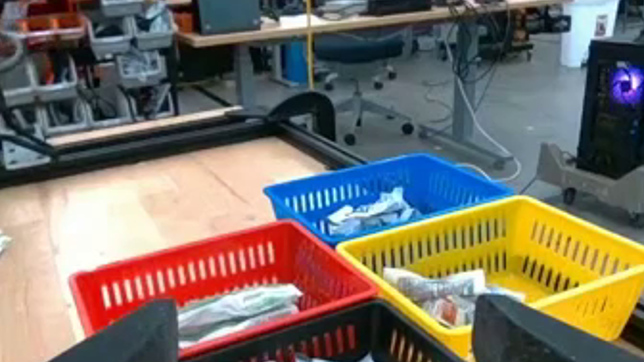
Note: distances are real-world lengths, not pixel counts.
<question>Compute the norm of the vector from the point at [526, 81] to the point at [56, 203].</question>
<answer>408.5 cm</answer>
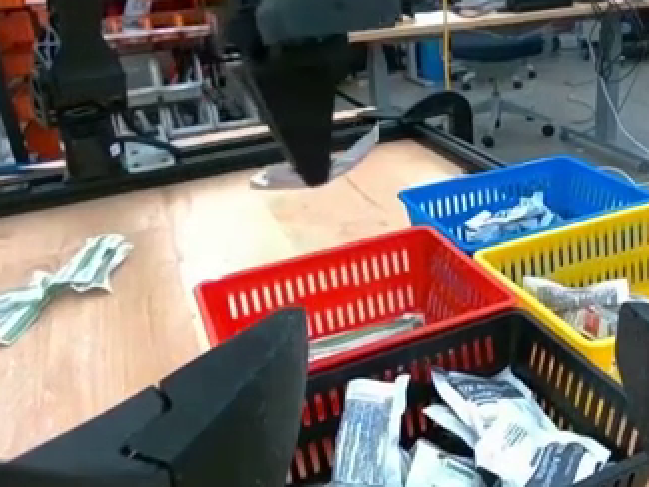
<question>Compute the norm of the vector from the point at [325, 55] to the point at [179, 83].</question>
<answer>214.9 cm</answer>
